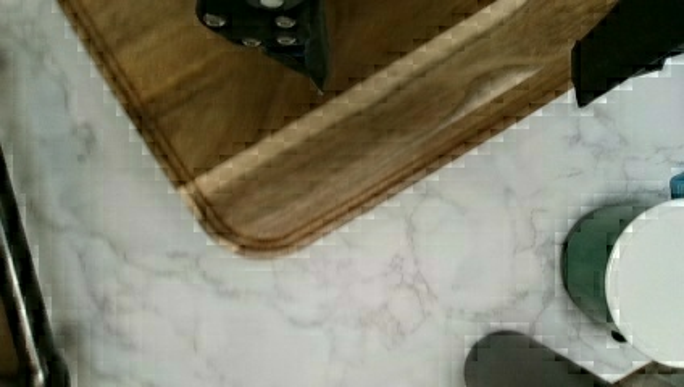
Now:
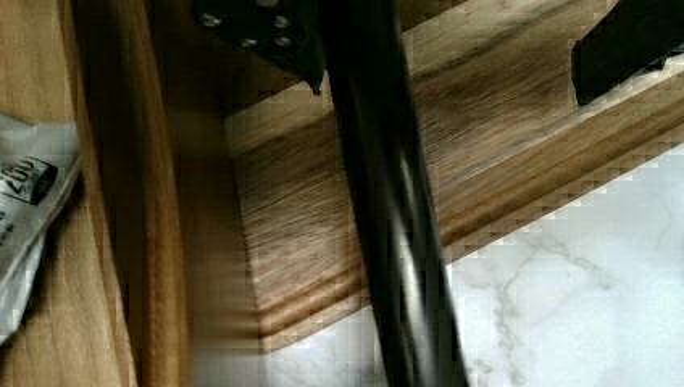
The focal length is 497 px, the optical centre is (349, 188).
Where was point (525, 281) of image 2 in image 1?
[420, 213]
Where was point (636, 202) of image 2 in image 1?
[478, 167]
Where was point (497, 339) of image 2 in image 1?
[407, 244]
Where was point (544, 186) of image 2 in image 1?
[424, 163]
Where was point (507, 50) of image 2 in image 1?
[399, 95]
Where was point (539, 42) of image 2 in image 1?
[416, 89]
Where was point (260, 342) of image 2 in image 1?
[285, 250]
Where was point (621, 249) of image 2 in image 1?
[471, 193]
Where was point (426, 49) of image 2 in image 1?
[358, 97]
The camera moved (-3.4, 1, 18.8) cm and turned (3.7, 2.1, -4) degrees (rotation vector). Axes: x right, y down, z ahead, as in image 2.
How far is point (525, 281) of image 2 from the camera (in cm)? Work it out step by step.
Match in image 1: (420, 213)
Lens distortion: small
Corrected for the turn = (420, 213) rotated by (-3.7, -2.1, 4) degrees = (399, 249)
Parallax in x = 399 - 525 = -126 px
Pixels from centre = 399 - 349 = 50 px
Depth = (focal length * move right - pixels from centre * move ahead) / parallax = (497 * (-3.4) - 50 * 18.8) / (-126) = (-1689.8 - 940) / (-126) = -2629.8 / (-126) = 20.9 cm
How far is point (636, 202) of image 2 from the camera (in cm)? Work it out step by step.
Match in image 1: (478, 167)
Lens distortion: small
Corrected for the turn = (478, 167) rotated by (-3.7, -2.1, 4) degrees = (459, 207)
Parallax in x = 459 - 636 = -177 px
Pixels from centre = 459 - 349 = 110 px
Depth = (focal length * move right - pixels from centre * move ahead) / parallax = (497 * (-3.4) - 110 * 18.8) / (-177) = (-1689.8 - 2068) / (-177) = -3757.8 / (-177) = 21.2 cm
